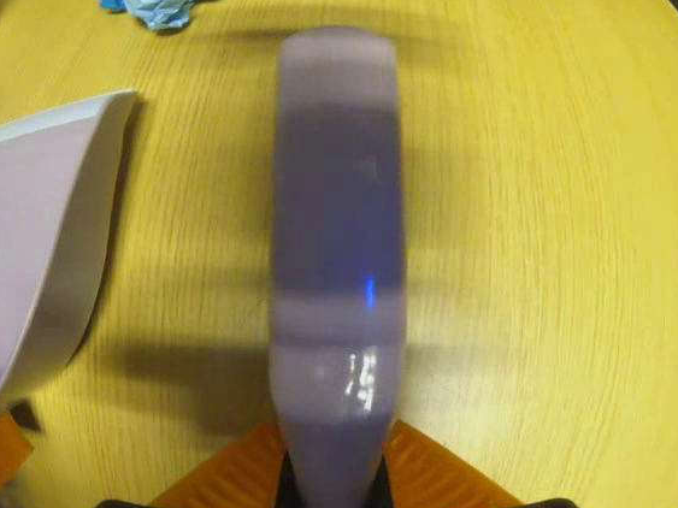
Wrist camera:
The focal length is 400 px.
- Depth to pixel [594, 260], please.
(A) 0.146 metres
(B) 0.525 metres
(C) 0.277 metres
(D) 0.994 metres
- (A)
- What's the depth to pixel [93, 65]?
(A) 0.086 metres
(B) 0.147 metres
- (B)
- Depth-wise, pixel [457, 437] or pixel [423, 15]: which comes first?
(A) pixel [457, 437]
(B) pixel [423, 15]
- (A)
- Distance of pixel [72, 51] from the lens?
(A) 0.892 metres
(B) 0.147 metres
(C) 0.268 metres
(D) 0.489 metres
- (B)
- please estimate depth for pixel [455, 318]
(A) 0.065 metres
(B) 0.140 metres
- (B)
